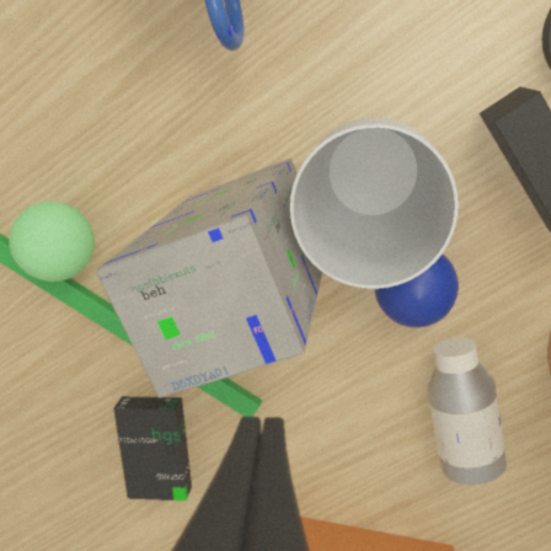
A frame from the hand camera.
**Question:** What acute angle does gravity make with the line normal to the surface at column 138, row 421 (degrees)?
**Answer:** 0°

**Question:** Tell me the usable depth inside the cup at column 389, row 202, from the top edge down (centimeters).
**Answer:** 11.4 centimetres

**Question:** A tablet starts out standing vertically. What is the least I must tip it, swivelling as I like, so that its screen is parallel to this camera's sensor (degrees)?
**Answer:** 70°

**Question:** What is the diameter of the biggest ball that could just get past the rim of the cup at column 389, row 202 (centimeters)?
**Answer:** 8.4 centimetres

